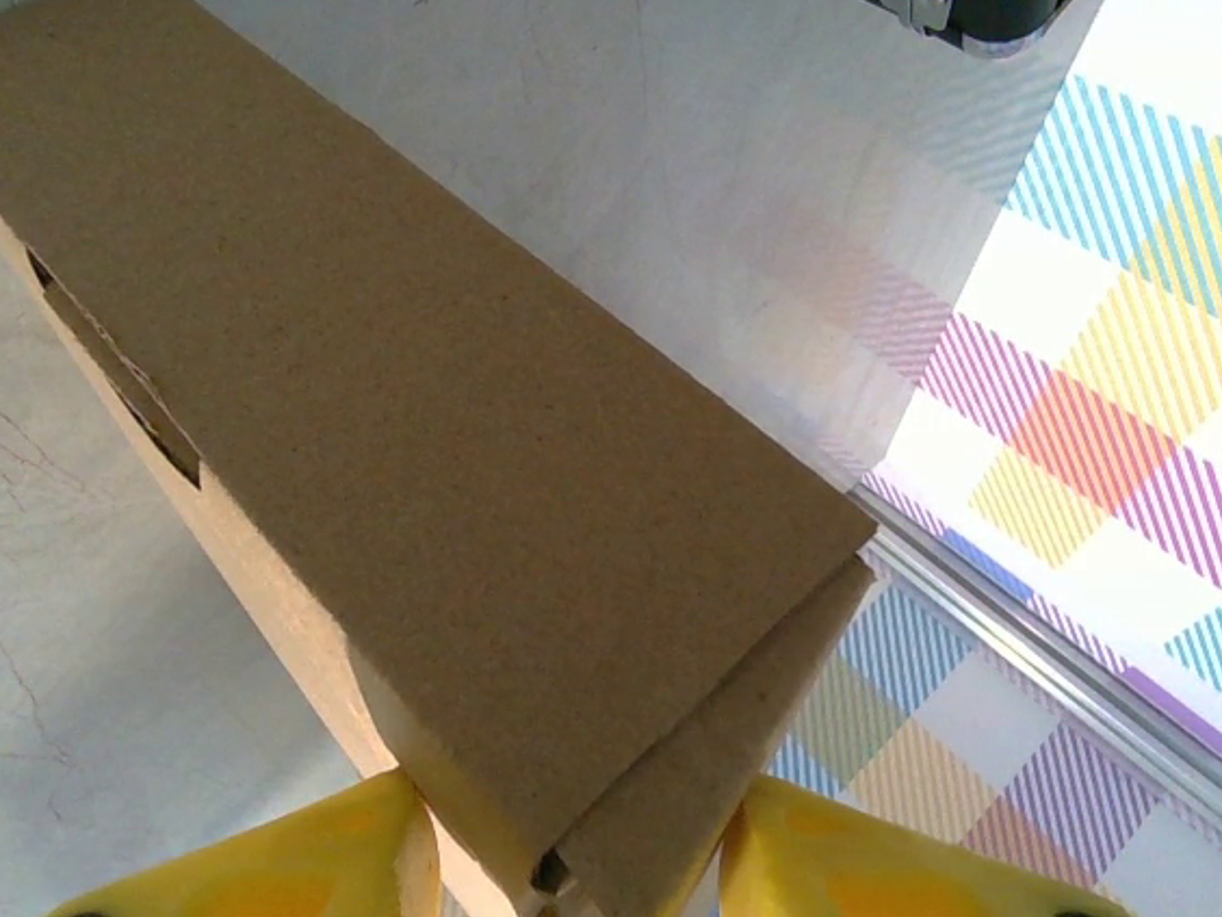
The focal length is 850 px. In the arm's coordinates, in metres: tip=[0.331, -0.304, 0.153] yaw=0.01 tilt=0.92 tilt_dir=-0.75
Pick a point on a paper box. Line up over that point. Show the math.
Paper box: at (432, 478)
Spot straight below the gripper: (23, 226)
Offset right in the image ≈ 0.009 m
Offset up in the image ≈ 0.025 m (as if seen from straight overhead; perspective puts the point's pixel below the landing spot)
Image right, in the arm's axes = (cos(yaw), sin(yaw)) = (cos(0.01), sin(0.01)) = (1.000, 0.010)
Image up, in the arm's axes = (-sin(yaw), cos(yaw)) = (-0.010, 1.000)
Move = offset right × image right + offset up × image up = 0.009 × (1.000, 0.010) + 0.025 × (-0.010, 1.000) = (0.009, 0.025) m
New position = tip + move = (0.331, -0.304) + (0.009, 0.025) = (0.340, -0.279) m
Length of the move = √(0.009² + 0.025²) = 0.027 m
Lined up before the move (within 0.02 m)? 0.027 ≥ 0.02, so no
